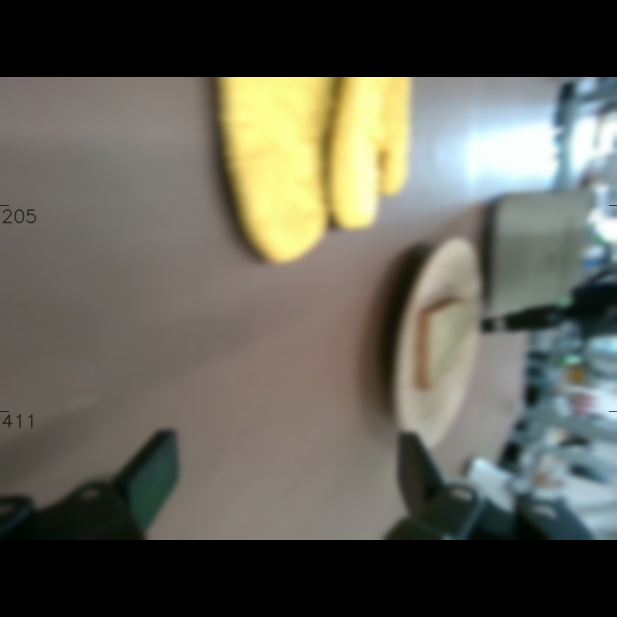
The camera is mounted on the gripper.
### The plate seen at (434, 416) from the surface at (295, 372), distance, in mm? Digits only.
342

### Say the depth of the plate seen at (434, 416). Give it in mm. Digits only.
589

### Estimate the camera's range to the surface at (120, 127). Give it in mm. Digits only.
197

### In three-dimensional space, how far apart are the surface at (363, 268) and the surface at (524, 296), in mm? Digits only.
513

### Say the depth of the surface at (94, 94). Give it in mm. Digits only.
186

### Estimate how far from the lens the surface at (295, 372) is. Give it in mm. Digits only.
341

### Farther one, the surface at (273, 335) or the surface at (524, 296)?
surface at (524, 296)

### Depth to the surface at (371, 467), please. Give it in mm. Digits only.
494

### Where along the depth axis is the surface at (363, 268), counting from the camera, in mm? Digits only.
411

